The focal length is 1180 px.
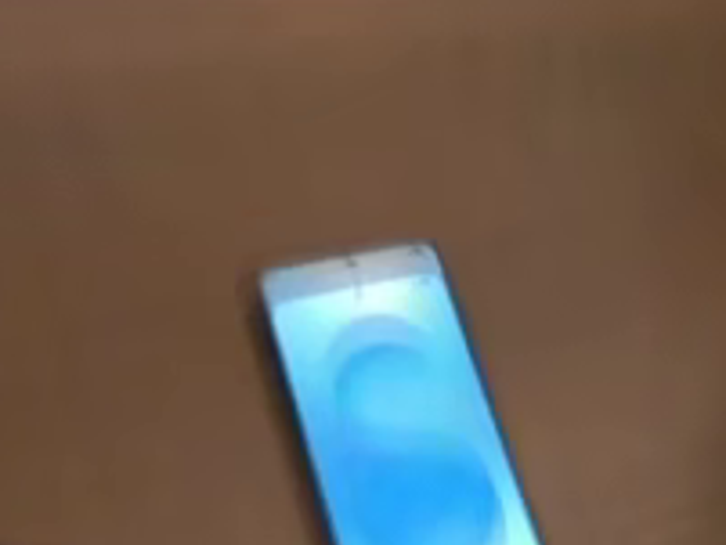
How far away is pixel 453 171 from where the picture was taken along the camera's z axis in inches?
20.77

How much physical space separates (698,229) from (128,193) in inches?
9.98

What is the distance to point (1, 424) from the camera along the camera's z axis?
439 mm

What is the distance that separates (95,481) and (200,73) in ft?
0.583

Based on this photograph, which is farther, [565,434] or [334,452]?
[565,434]

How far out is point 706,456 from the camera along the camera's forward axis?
490 mm

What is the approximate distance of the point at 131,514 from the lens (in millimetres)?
434

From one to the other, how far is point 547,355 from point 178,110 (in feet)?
0.599

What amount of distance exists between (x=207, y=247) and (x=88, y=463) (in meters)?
0.095

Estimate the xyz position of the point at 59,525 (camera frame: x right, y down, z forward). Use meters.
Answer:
(-0.097, 0.084, 0.428)

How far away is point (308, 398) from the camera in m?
0.457

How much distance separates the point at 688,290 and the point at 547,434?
105mm

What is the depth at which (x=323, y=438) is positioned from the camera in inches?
17.79

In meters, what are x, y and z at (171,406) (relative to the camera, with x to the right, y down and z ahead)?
(-0.066, 0.048, 0.454)

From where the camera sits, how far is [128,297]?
0.469 m

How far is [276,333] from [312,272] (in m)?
0.031

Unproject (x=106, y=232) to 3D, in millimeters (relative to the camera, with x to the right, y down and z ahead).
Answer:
(-93, -16, 479)

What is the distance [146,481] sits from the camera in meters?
0.440

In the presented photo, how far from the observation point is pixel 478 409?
47.0 cm
